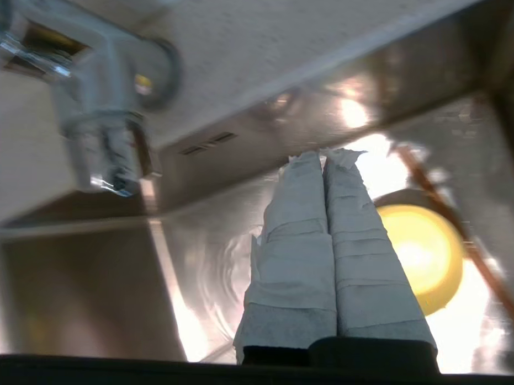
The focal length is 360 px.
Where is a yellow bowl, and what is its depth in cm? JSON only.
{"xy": [428, 243], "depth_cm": 39.1}
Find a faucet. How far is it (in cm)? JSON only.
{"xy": [32, 35], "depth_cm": 16.9}
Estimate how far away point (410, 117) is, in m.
0.394
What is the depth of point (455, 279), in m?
0.375
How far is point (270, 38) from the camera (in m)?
0.233
